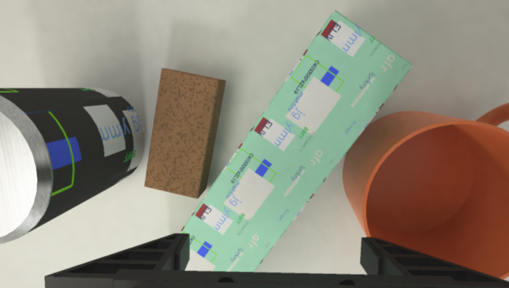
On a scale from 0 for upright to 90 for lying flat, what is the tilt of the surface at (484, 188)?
Roughly 0°.
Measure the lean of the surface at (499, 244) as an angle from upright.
Roughly 0°.
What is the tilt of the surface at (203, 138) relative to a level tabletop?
Roughly 1°.
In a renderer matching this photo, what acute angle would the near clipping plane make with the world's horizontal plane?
Roughly 11°.
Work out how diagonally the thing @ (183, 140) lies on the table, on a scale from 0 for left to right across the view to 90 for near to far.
Roughly 79°.
